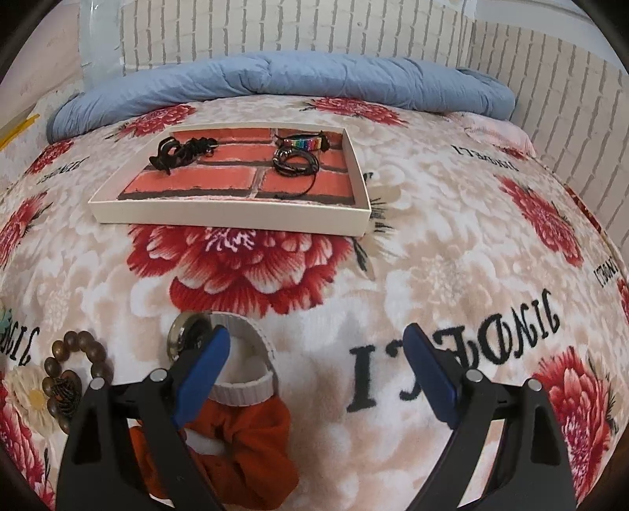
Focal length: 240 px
Input: Which is farther from the spot the photo was taken from, the spot at pixel x=393, y=295 or the plush floral bed blanket @ x=433, y=255?
a. the plush floral bed blanket @ x=433, y=255 b. the spot at pixel x=393, y=295
Output: a. the plush floral bed blanket @ x=433, y=255
Input: Tell me if the spot at pixel x=171, y=228 is nearer to the camera than 300 mm.
a. No b. Yes
Output: b. Yes
Input: Find the distance between the spot at pixel x=508, y=192 and the camera.
a. 738 mm b. 522 mm c. 369 mm d. 1043 mm
Output: c. 369 mm
Input: what is distance between the spot at pixel x=270, y=197 and the spot at pixel x=491, y=352
a. 276 mm b. 133 mm
Output: a. 276 mm
